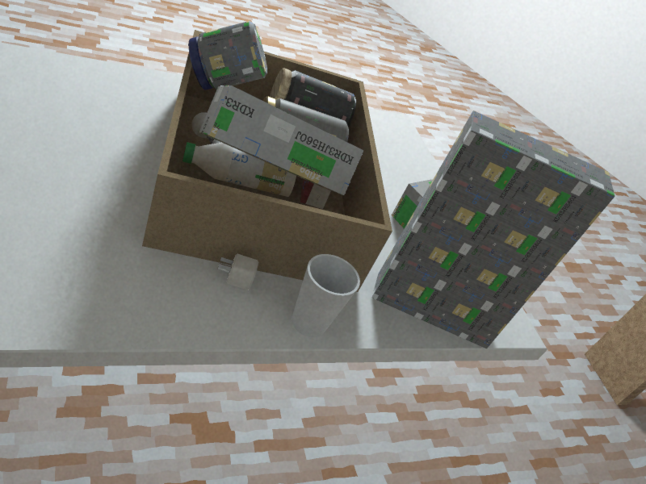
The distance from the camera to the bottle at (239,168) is 90.9 cm.
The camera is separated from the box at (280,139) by 81.9 cm.
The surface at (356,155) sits 86.4 cm from the camera.
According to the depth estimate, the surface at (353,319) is 82.8 cm from the camera.
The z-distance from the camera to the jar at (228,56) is 90.7 cm.
